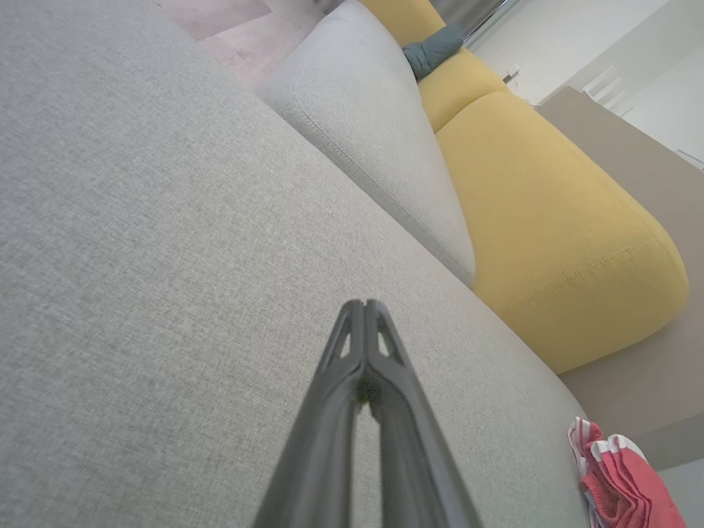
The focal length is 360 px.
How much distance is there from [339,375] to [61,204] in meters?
0.162

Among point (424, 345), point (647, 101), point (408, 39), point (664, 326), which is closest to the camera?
point (424, 345)

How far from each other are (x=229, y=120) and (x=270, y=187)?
0.075m

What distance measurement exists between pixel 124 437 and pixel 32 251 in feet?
0.273

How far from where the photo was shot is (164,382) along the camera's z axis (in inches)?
5.96

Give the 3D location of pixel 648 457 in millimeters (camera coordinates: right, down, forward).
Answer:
(670, 436, 746)

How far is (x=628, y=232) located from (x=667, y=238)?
10.2cm

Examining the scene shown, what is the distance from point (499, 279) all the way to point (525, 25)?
2467mm

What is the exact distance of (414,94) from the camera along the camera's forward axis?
1546mm

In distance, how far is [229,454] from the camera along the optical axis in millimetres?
154

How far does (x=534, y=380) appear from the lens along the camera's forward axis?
48.0 centimetres

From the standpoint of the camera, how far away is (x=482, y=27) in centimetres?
309.8

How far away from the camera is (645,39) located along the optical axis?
1.515 m

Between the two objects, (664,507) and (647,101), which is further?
(647,101)

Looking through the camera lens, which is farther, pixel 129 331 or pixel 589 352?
pixel 589 352

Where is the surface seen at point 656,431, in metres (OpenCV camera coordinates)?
(0.620, 0.341, 0.675)

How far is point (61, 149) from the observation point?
0.176m

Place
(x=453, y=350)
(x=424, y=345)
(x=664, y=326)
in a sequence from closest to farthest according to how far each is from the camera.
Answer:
(x=424, y=345)
(x=453, y=350)
(x=664, y=326)

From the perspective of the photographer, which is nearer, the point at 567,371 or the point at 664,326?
the point at 664,326

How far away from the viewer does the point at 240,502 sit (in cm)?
14.8

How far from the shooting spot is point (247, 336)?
19.1 cm

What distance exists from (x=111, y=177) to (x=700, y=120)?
1.918 metres

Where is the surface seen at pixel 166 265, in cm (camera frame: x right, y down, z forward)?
(-9.3, 0.1, 18.1)
